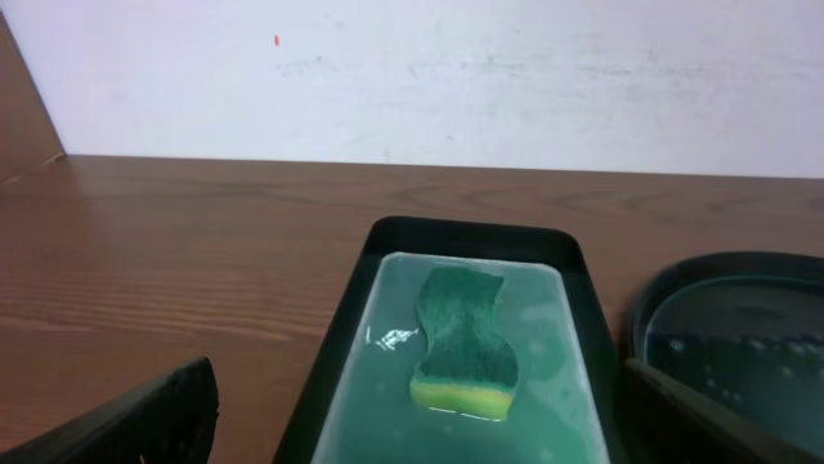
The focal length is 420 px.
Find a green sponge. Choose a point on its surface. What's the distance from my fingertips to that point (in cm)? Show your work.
Where the fingertips would meet: at (411, 381), depth ≈ 9.5 cm
Green sponge: at (465, 378), depth ≈ 25.8 cm
Ahead = object depth - fingertip depth = 25.8 - 9.5 = 16.3 cm
Right of the fingertips ≈ 3.2 cm
Down from the fingertips ≈ 5.6 cm
Distance = sqrt(ahead^2 + right^2 + down^2) = sqrt(16.3^2 + 3.2^2 + 5.6^2) = 17.5 cm
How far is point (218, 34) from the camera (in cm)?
52.8
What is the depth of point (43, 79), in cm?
56.9
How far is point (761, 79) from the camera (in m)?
0.539
